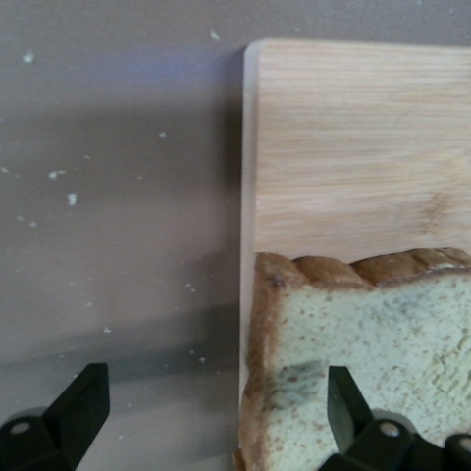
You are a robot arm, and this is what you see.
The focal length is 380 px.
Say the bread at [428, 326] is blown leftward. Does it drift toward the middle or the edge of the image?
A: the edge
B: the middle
B
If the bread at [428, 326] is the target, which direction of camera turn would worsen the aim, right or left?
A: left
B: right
A
